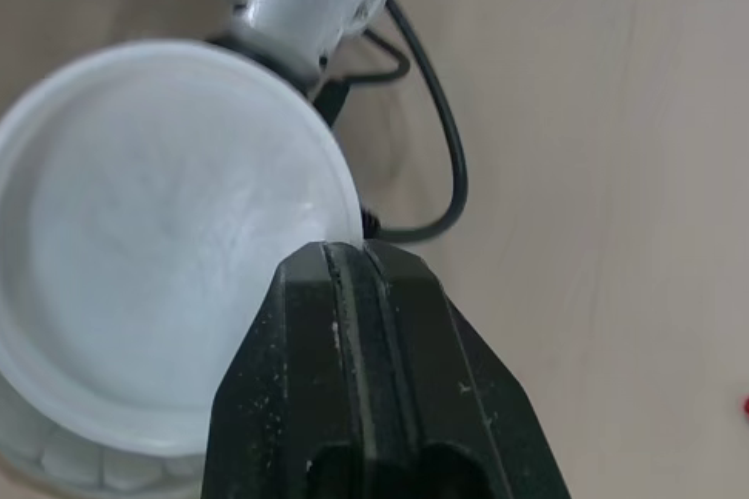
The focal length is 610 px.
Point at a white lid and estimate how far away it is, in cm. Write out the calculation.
Pixel: (139, 197)
Edges: (20, 394), (265, 69)
Apparent size = sqrt((265 - 20)^2 + (394 - 69)^2) = 407 px
Physical size ≈ 6.7 cm
Distance from the camera = focal length * physical size / apparent size = 610 * 6.7 / 407 = 10.0 cm
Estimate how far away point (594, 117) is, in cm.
36.5
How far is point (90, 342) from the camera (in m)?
0.099
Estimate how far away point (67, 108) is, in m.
0.096
